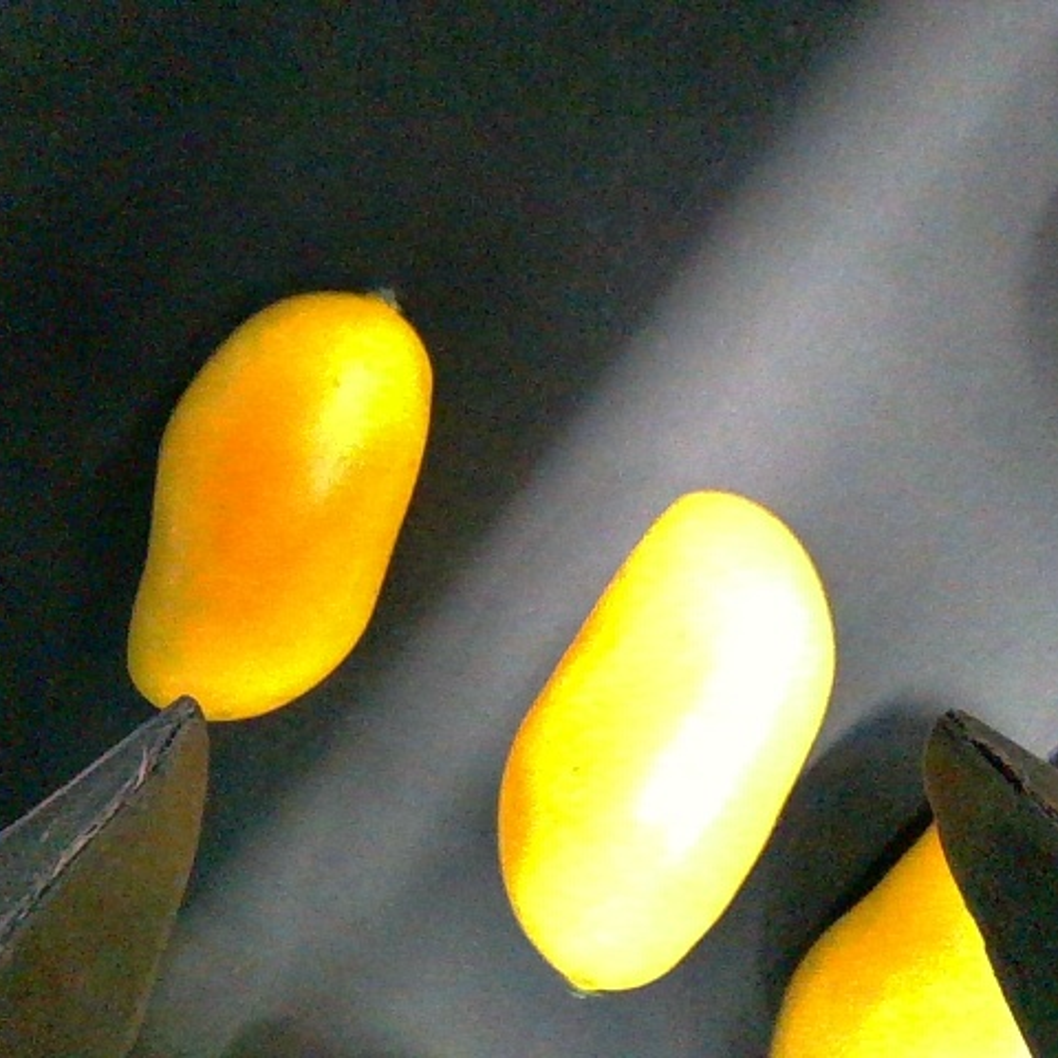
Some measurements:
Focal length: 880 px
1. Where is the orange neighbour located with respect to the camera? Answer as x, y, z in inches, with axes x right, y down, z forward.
-1.9, -0.3, 8.1
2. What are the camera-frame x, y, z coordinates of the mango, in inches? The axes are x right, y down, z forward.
1.5, 1.7, 7.3
